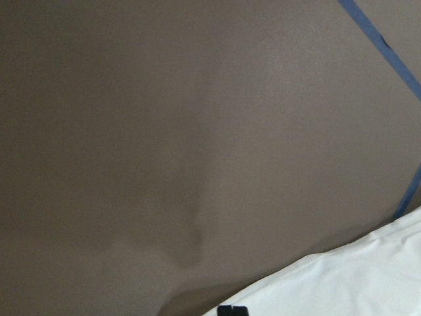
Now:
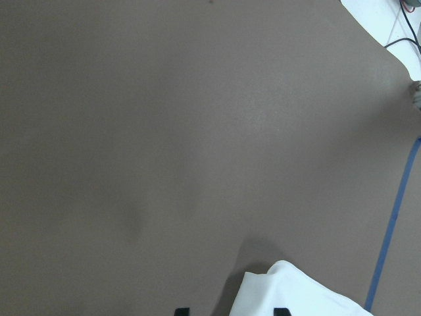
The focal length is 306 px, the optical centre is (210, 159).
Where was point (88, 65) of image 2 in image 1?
out of view
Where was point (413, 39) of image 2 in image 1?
out of view
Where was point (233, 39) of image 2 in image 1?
out of view
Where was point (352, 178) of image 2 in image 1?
out of view
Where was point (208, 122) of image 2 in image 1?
out of view
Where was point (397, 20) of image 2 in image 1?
out of view
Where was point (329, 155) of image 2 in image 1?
out of view
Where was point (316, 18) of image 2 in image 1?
out of view
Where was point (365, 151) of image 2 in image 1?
out of view
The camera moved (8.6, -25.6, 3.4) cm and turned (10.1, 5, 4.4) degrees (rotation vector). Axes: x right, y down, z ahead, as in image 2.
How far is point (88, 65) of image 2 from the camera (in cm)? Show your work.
Match in image 1: out of view, so can't triangulate
Depth by eye ~ 20.3 cm
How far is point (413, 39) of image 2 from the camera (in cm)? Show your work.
Match in image 1: out of view, so can't triangulate
Depth by eye ~ 56.4 cm
